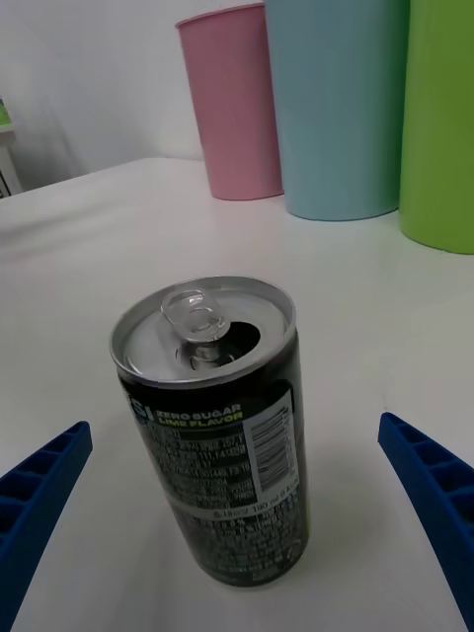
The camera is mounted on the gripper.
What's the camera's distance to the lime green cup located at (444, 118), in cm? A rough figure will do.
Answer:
30 cm
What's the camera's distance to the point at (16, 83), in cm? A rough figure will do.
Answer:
156 cm
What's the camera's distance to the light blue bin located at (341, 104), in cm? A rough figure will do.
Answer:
37 cm
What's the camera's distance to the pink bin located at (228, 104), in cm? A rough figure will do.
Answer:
49 cm
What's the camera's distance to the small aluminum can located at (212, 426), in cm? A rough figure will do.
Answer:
9 cm
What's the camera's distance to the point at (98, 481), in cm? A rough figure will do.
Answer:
19 cm
